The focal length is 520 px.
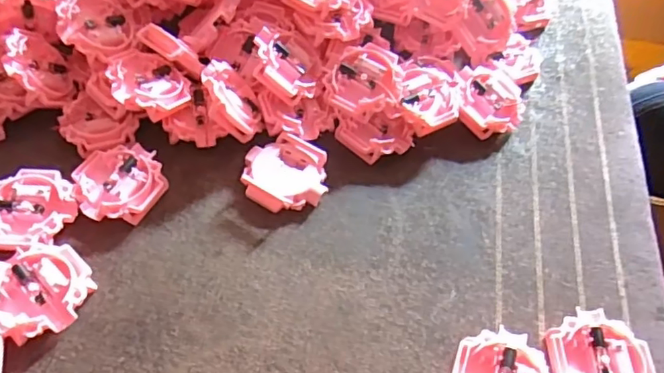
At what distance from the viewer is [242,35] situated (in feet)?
1.226

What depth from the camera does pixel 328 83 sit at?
360 millimetres

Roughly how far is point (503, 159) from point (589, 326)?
0.129 meters

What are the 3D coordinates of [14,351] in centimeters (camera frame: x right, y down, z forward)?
(-16.5, 8.6, 26.2)

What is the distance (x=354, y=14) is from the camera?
37.2 cm

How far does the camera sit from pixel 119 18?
14.19 inches

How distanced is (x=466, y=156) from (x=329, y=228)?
0.386ft

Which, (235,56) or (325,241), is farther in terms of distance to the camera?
(235,56)

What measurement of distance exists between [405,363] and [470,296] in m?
0.059

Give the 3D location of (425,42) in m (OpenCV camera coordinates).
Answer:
(0.074, -0.113, 0.422)

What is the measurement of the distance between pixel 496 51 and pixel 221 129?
0.218m

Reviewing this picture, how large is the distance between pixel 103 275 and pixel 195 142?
10.4 centimetres

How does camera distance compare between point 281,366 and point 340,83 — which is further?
point 340,83

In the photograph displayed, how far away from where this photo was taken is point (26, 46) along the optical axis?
34.1cm

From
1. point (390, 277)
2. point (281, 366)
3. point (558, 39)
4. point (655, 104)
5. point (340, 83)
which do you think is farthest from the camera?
point (655, 104)

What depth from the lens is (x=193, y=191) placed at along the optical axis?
33.2 centimetres

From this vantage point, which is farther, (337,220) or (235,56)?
(235,56)

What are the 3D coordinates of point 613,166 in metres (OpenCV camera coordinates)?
(0.199, -0.014, 0.379)

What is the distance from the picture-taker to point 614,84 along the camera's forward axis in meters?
0.428

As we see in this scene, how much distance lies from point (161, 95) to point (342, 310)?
0.178 metres

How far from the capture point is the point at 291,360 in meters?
0.276

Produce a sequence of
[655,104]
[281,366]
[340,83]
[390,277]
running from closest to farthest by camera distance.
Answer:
[281,366]
[390,277]
[340,83]
[655,104]

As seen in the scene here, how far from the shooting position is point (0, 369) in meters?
0.251
